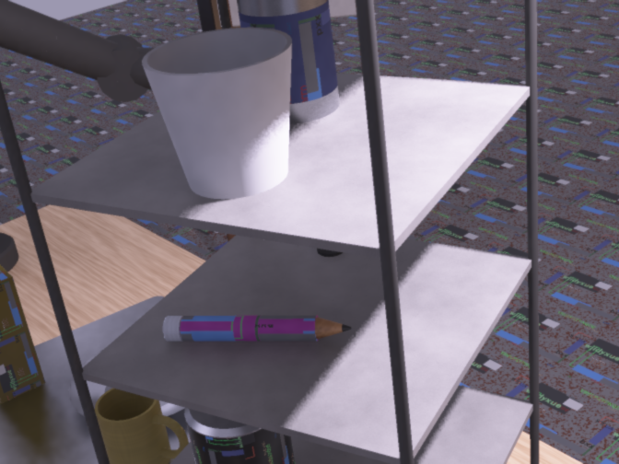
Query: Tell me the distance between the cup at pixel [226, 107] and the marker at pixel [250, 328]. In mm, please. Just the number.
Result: 204
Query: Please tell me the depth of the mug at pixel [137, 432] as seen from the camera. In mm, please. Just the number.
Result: 984
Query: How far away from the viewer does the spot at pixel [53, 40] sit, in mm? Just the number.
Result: 1417
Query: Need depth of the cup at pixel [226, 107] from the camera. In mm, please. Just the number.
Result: 532
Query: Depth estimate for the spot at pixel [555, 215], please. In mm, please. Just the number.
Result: 2779
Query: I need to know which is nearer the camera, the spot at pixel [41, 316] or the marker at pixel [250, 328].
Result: marker at pixel [250, 328]
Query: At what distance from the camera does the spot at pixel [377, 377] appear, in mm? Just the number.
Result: 635
